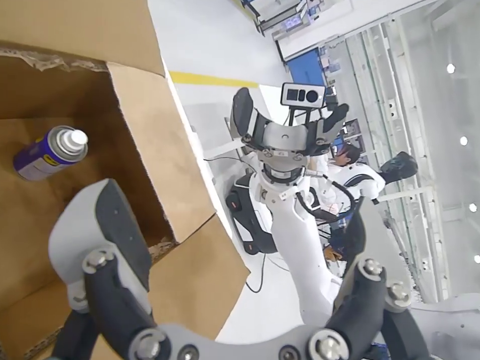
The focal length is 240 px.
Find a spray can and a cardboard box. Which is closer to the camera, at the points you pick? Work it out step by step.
Spray can: at (62, 147), depth ≈ 25.9 cm
Cardboard box: at (25, 40), depth ≈ 19.6 cm
Compare the depths: 19.6 < 25.9
Closer to the camera: cardboard box
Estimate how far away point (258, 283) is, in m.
2.260
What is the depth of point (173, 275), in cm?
27.8
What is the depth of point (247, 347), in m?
0.060
